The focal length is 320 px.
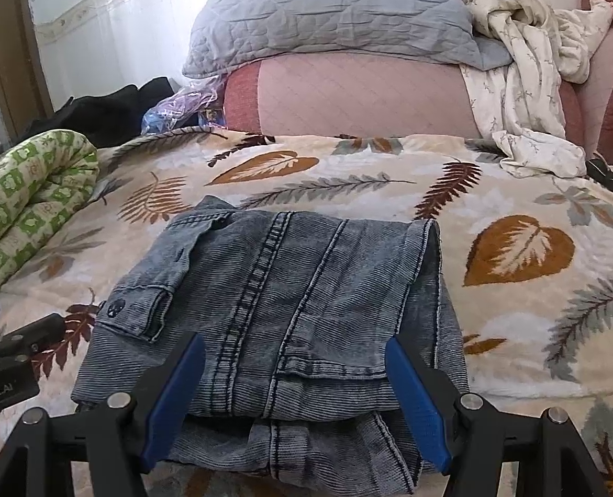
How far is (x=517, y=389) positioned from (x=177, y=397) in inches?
8.49

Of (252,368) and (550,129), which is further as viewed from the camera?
(550,129)

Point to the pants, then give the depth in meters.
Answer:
[286, 300], 0.193 meters

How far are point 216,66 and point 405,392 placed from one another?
69.6 cm

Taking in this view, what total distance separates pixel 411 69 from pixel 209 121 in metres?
0.440

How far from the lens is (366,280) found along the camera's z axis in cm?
19.8

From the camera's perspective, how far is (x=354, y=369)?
0.487 feet

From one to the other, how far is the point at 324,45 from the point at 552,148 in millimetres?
456

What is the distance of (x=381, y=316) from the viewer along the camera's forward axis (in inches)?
7.68

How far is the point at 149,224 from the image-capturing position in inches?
15.62

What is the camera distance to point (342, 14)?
0.469 m

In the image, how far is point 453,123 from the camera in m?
0.524

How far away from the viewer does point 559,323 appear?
211mm

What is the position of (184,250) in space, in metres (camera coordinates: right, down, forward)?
(-0.079, 0.001, 0.197)

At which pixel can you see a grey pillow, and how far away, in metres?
(329, 3), 0.466 metres

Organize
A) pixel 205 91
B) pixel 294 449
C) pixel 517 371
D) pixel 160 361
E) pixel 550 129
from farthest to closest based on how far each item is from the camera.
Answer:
1. pixel 205 91
2. pixel 550 129
3. pixel 517 371
4. pixel 160 361
5. pixel 294 449

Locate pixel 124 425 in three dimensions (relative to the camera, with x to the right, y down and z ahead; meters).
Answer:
(-0.046, 0.045, 0.063)

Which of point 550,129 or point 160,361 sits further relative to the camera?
point 550,129

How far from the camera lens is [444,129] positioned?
533mm
